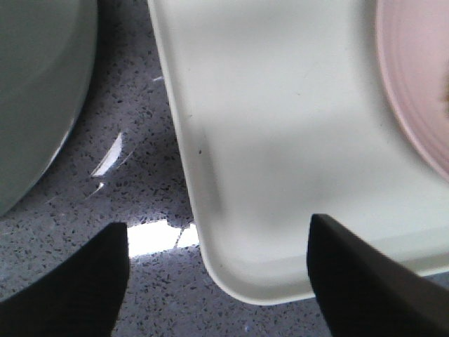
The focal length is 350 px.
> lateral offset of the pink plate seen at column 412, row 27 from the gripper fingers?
103mm right
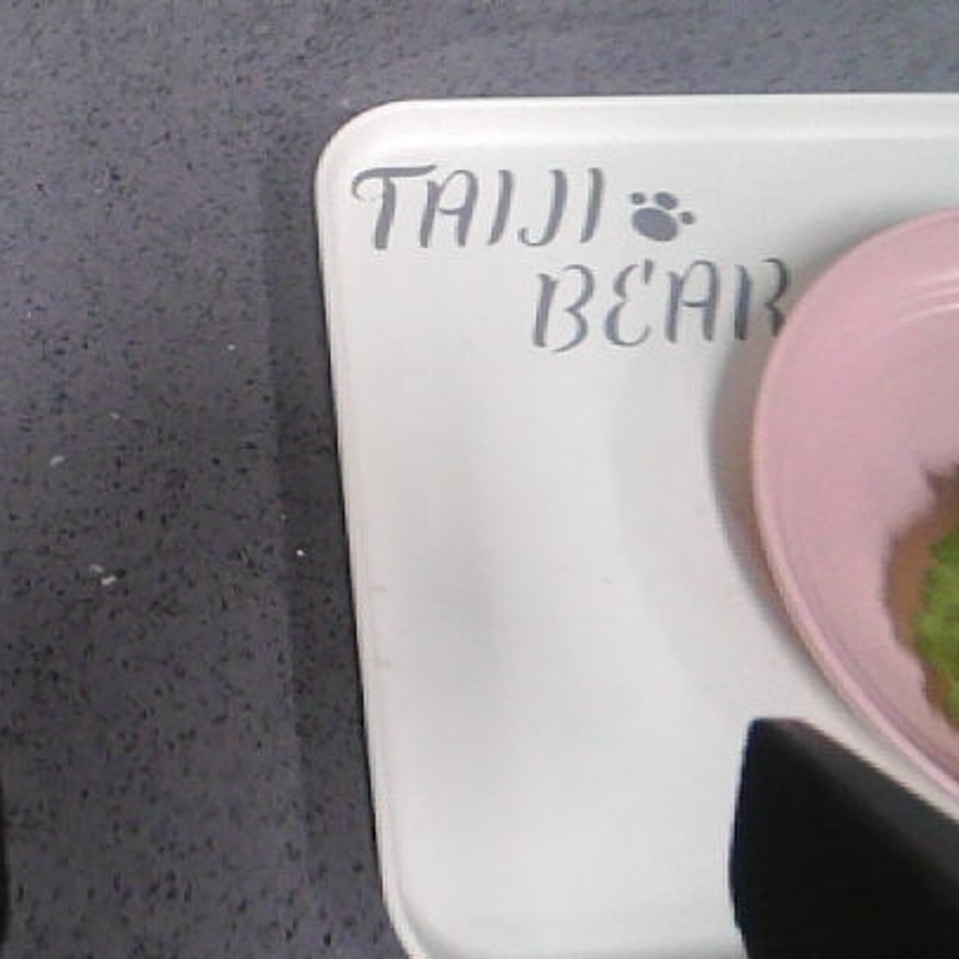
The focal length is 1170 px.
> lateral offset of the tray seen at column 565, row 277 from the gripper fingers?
65mm right
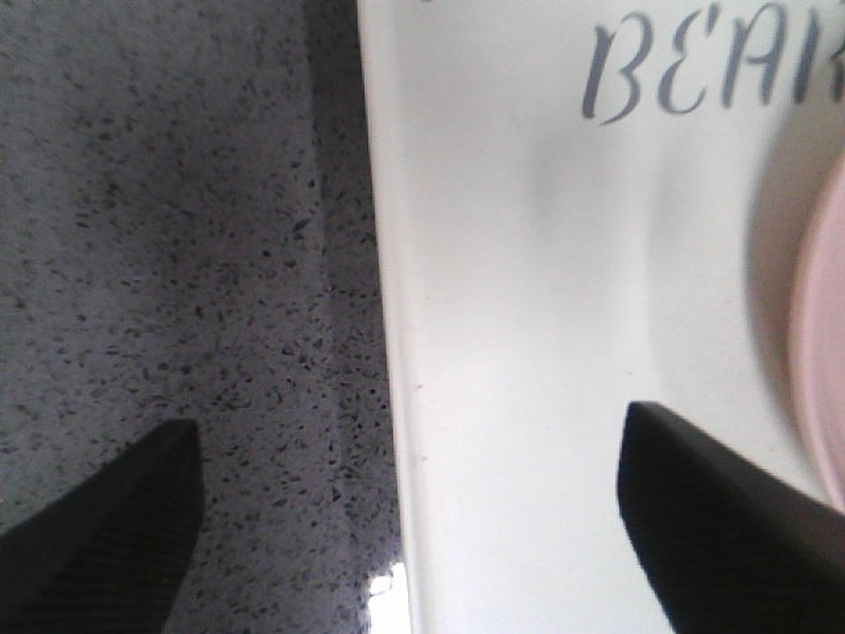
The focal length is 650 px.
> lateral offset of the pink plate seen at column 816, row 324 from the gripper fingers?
107mm right
